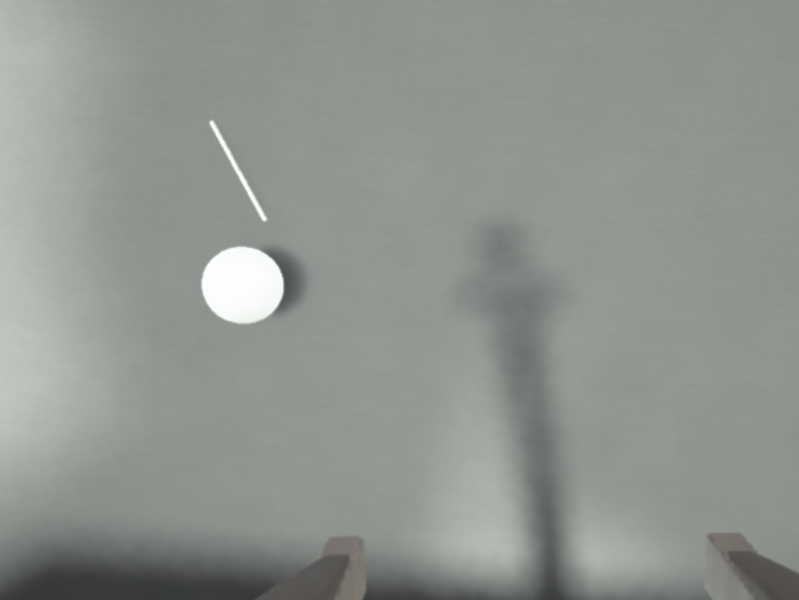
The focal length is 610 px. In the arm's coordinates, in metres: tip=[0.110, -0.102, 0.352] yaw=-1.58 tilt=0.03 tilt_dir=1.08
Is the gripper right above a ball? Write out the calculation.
Ball: at (243, 285)
Where the gripper would land: (511, 337)
Error right in the picture ≈ -0.188 m
Error up in the picture ≈ 0.048 m
Picture right, in the arm's axes = (cos(yaw), sin(yaw)) = (cos(-1.58), sin(-1.58)) = (-0.009, -1.000)
Picture up, in the arm's axes = (-sin(yaw), cos(yaw)) = (1.000, -0.009)
Move = error right × picture right + error up × picture up = -0.188 × (-0.009, -1.000) + 0.048 × (1.000, -0.009) = (0.050, 0.188) m
Goal = tip + move = (0.110, -0.102) + (0.050, 0.188) = (0.160, 0.086) m
Length of the move = √(0.050² + 0.188²) = 0.195 m
Lined up (within 0.02 m)? 0.195 ≥ 0.02, so no
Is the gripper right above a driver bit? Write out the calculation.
Driver bit: at (238, 171)
Where the gripper would land: (511, 337)
Error right in the picture ≈ -0.208 m
Error up in the picture ≈ 0.133 m
Picture right, in the arm's axes = (cos(yaw), sin(yaw)) = (cos(-1.58), sin(-1.58)) = (-0.009, -1.000)
Picture up, in the arm's axes = (-sin(yaw), cos(yaw)) = (1.000, -0.009)
Move = error right × picture right + error up × picture up = -0.208 × (-0.009, -1.000) + 0.133 × (1.000, -0.009) = (0.135, 0.207) m
Goal = tip + move = (0.110, -0.102) + (0.135, 0.207) = (0.245, 0.105) m
Length of the move = √(0.135² + 0.207²) = 0.247 m
Lined up (within 0.02 m)? 0.247 ≥ 0.02, so no
